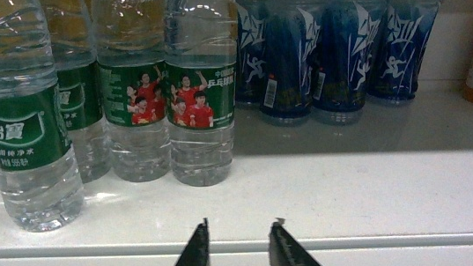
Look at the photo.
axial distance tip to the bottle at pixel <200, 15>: 8.5 in
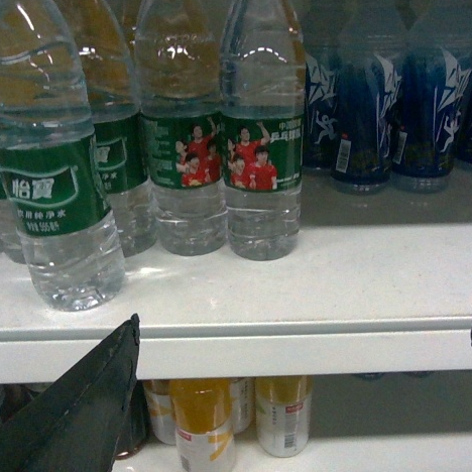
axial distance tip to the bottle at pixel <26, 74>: 5.9 in
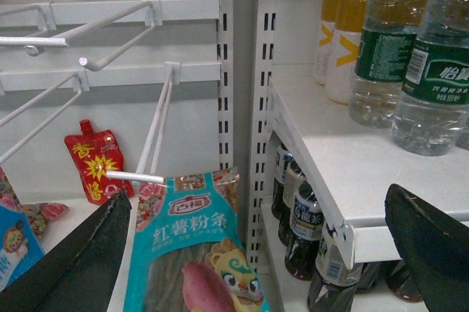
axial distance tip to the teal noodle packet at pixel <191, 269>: 8.0 in
